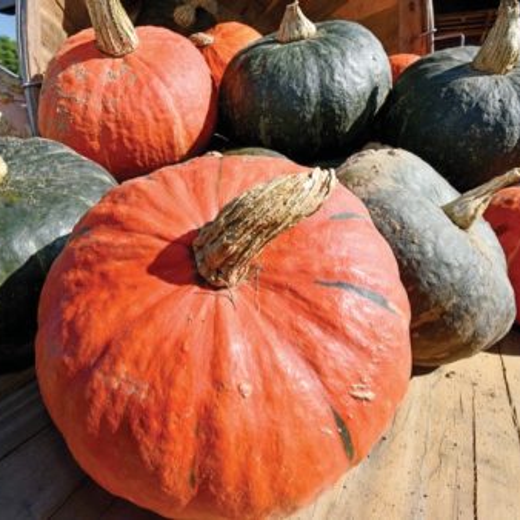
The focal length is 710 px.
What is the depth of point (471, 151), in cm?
86.7
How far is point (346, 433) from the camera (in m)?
0.517
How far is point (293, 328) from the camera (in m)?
0.517
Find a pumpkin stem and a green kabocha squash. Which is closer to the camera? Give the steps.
Pumpkin stem: at (257, 223), depth: about 48.6 cm
Green kabocha squash: at (437, 251), depth: about 65.5 cm
Comparison: 48.6 < 65.5
Closer to the camera: pumpkin stem
